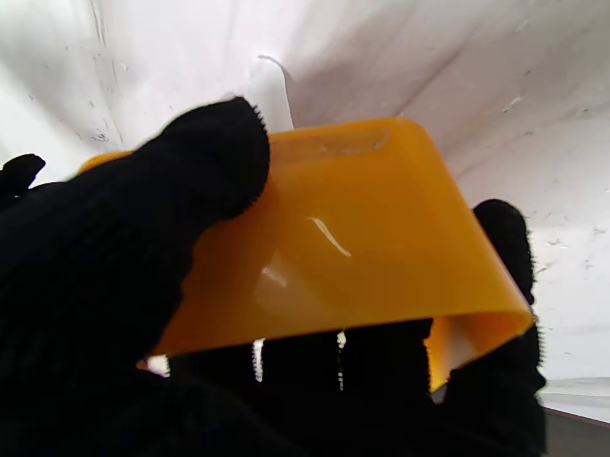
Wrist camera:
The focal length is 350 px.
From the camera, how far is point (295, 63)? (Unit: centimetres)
about 15.3 centimetres

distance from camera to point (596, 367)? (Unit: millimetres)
about 238 millimetres

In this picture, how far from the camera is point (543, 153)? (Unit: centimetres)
about 13.6 centimetres

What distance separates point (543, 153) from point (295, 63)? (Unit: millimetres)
about 107 millimetres

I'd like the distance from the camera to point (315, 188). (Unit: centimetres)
about 10.6 centimetres

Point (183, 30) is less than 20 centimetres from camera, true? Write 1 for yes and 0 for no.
1

